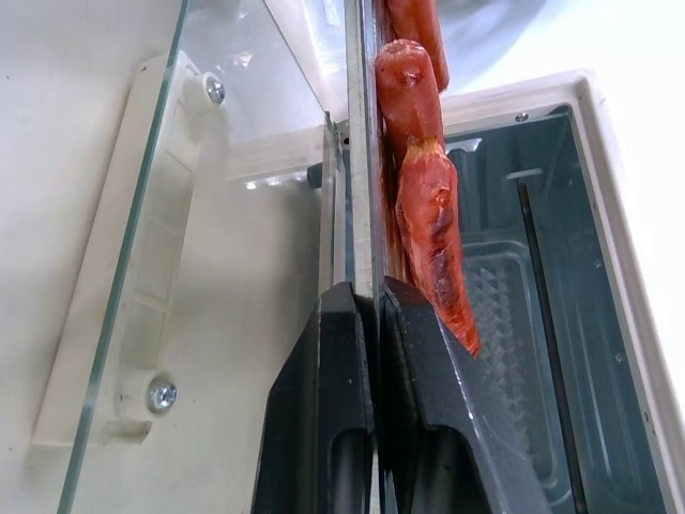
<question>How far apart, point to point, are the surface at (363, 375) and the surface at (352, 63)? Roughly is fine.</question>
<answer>8cm</answer>
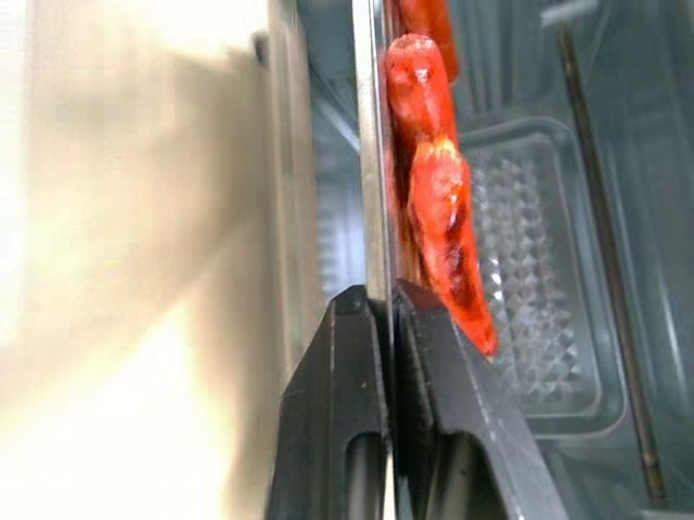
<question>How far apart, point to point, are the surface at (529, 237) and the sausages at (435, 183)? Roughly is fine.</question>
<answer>15cm</answer>
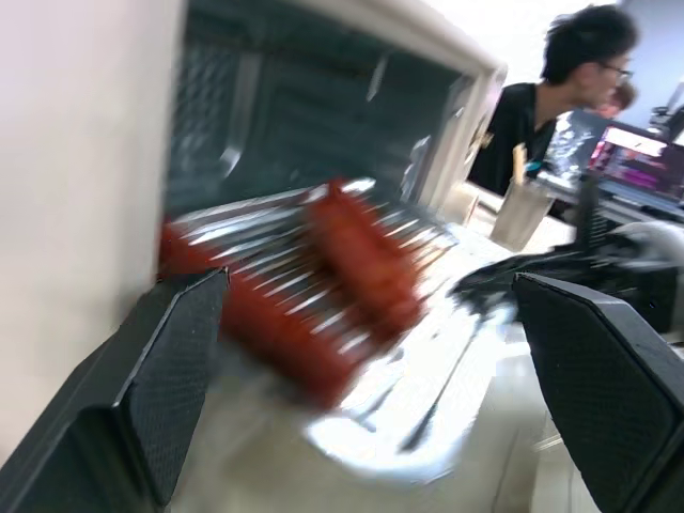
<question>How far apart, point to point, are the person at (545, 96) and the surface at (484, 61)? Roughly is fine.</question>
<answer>90cm</answer>
